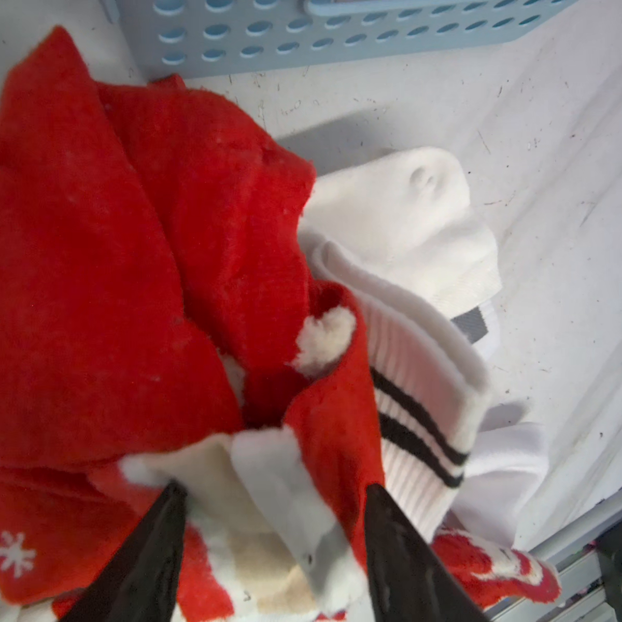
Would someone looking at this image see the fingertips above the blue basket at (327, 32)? no
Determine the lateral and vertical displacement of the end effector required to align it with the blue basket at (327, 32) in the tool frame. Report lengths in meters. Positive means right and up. (0.02, 0.11)
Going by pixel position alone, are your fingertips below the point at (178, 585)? no
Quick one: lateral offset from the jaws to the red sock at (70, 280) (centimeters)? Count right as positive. -5
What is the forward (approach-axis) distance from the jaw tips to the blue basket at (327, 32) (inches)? 4
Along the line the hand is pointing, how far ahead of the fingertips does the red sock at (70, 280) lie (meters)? 0.01
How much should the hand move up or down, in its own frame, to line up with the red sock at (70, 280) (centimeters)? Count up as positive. 6
